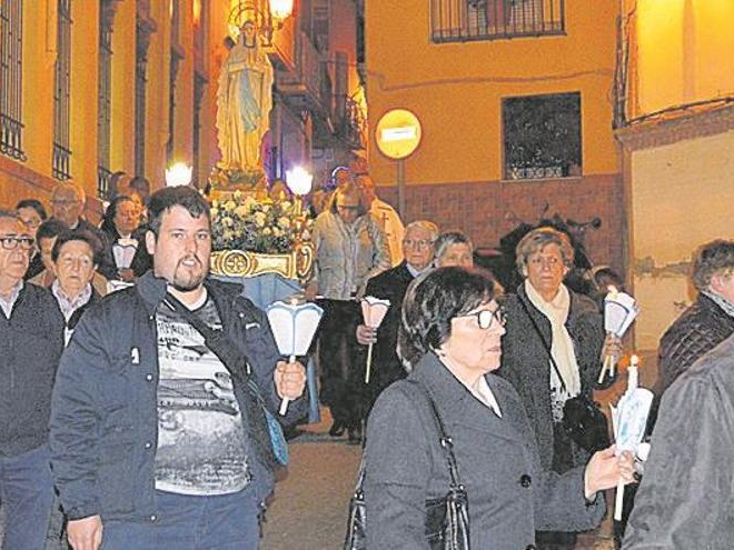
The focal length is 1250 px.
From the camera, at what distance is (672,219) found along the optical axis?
13.3 metres

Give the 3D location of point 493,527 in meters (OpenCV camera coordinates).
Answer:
(0.37, 0.73, 3.62)

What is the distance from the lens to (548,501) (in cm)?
385

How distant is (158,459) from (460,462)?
3.83 ft

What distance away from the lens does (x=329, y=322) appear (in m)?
11.0

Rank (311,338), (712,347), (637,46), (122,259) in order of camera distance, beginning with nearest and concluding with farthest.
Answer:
(311,338) → (712,347) → (122,259) → (637,46)

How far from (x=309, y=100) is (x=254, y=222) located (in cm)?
2216

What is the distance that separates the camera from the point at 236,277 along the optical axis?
1019cm

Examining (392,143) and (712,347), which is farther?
(392,143)

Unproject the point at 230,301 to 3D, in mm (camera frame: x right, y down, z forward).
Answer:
(-495, 97, 4568)

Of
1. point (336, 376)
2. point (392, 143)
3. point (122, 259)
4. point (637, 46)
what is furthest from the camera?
point (392, 143)

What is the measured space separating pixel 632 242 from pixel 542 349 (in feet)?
28.1

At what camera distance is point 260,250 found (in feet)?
33.7

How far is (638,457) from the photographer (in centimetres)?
340

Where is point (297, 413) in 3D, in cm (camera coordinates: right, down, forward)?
(-26, 51, 464)

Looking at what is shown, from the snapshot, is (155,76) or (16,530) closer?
(16,530)

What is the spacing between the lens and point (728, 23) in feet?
43.5

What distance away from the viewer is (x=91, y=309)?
440cm

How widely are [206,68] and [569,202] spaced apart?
8.27m

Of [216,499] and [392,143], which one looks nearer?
[216,499]

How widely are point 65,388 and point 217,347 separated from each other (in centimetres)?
53

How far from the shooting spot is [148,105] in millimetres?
20077

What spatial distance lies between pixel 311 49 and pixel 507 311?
27100 mm
